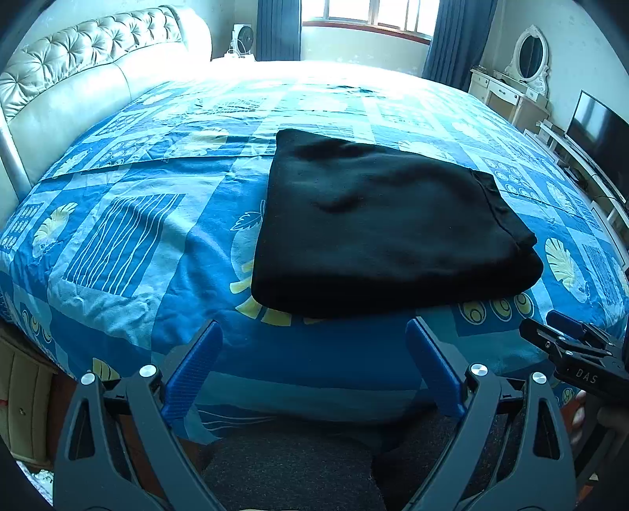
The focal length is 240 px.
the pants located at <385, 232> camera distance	18.6 cm
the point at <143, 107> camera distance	59.1 cm
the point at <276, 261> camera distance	16.8 cm
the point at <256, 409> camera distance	14.4 cm
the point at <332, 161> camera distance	25.1 cm
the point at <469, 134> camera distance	50.0 cm
